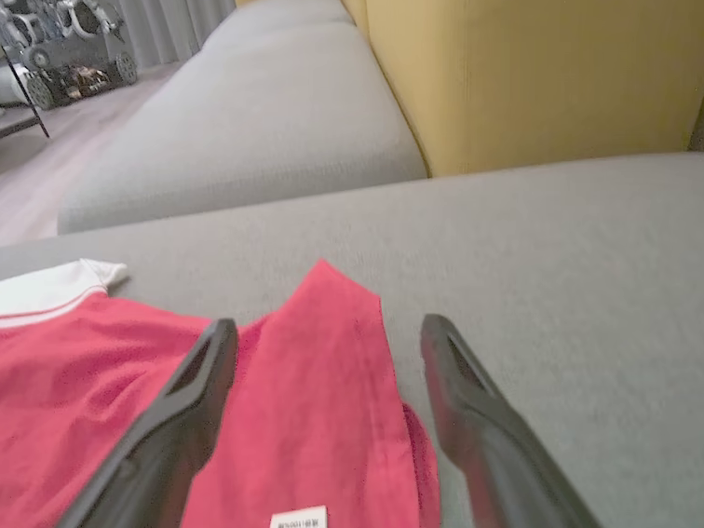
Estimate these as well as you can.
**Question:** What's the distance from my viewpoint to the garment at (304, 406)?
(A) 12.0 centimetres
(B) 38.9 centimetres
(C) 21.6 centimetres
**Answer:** (C) 21.6 centimetres

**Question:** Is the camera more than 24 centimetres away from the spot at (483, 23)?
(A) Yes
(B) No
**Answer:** (A) Yes

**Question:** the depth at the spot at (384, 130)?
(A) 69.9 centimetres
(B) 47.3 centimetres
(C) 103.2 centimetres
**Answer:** (A) 69.9 centimetres

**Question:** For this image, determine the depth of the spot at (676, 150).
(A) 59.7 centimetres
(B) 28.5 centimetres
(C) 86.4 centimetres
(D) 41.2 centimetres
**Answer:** (A) 59.7 centimetres

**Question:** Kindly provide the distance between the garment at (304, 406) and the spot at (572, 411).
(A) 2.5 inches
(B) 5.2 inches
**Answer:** (B) 5.2 inches

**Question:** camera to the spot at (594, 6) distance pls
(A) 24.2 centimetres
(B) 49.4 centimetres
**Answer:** (B) 49.4 centimetres

